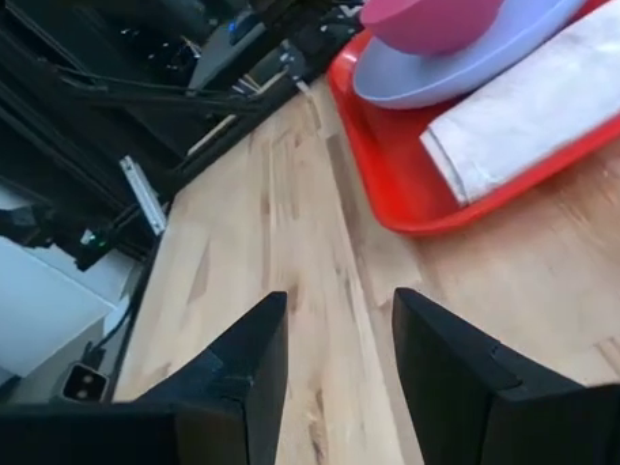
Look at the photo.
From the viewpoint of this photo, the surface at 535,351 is 21.6 cm away.
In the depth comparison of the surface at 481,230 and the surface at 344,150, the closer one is the surface at 481,230.
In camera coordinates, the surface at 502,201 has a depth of 26.0 cm.
